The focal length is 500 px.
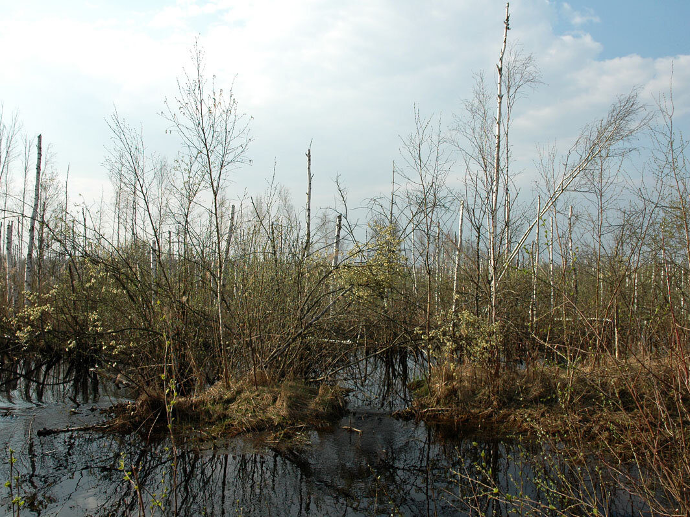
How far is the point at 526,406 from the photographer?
7463 mm

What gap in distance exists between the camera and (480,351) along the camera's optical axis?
762 cm

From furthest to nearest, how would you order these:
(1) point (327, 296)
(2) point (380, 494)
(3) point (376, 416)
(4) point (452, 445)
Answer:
(1) point (327, 296)
(3) point (376, 416)
(4) point (452, 445)
(2) point (380, 494)

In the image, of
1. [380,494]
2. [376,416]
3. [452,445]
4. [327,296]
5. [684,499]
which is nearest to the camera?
[684,499]

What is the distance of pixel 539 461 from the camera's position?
5588mm

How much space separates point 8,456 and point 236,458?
253cm

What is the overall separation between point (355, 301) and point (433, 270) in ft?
13.8

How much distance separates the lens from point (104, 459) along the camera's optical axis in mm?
5737

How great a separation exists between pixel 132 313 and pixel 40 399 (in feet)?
7.32

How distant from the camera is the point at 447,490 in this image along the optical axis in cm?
503

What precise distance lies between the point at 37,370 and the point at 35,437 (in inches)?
218

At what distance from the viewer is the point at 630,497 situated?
14.9 ft

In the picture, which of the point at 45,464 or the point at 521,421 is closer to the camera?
the point at 45,464

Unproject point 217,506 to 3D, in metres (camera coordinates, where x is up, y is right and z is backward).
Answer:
(-2.30, -1.18, -4.63)

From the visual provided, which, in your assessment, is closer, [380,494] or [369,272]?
[380,494]

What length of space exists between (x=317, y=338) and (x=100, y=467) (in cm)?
401

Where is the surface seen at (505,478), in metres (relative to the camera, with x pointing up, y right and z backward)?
(-2.35, 1.71, -5.29)

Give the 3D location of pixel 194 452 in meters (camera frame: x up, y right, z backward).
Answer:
(-2.36, -1.83, -6.10)

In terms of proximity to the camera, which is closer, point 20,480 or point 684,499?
point 684,499

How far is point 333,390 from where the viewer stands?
27.5 feet

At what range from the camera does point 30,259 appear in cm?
1384

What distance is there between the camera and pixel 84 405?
26.9 feet

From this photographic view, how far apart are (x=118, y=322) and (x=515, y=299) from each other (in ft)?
24.4
